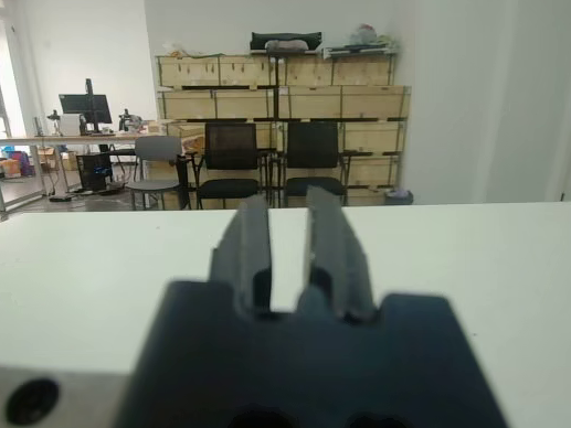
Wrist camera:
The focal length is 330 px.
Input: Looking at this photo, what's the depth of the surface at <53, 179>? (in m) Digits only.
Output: 3.28
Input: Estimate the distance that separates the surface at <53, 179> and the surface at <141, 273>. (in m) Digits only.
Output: 3.62
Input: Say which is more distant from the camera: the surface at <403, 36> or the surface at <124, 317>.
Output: surface at <403, 36>
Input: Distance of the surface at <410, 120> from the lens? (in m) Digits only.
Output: 2.60
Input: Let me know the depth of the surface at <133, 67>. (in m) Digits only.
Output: 3.74
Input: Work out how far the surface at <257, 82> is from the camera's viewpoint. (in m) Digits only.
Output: 2.59
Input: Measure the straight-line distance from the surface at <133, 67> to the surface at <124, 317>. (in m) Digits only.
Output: 4.16
